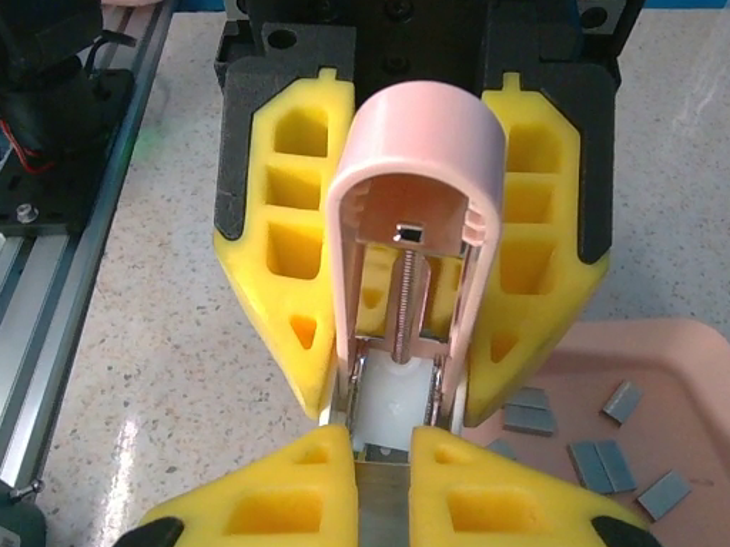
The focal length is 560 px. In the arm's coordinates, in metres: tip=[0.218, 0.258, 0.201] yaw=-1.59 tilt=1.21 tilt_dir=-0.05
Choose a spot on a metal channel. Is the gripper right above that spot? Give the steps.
Metal channel: pixel (0, 321)
Going straight down, the gripper lands at: (381, 476)
Error right in the image ≈ -0.216 m
Error up in the image ≈ 0.158 m
Image right, in the arm's axes = (cos(yaw), sin(yaw)) = (cos(-1.59), sin(-1.59)) = (-0.019, -1.000)
Image up, in the arm's axes = (-sin(yaw), cos(yaw)) = (1.000, -0.019)
Move = error right * image right + error up * image up = -0.216 * (-0.019, -1.000) + 0.158 * (1.000, -0.019) = (0.162, 0.213) m
Target = tip + move = (0.218, 0.258) + (0.162, 0.213) = (0.380, 0.471) m
Distance to move = sqrt(0.162^2 + 0.213^2) = 0.268 m
Lined up (within 0.02 m)? 0.268 >= 0.02, so no
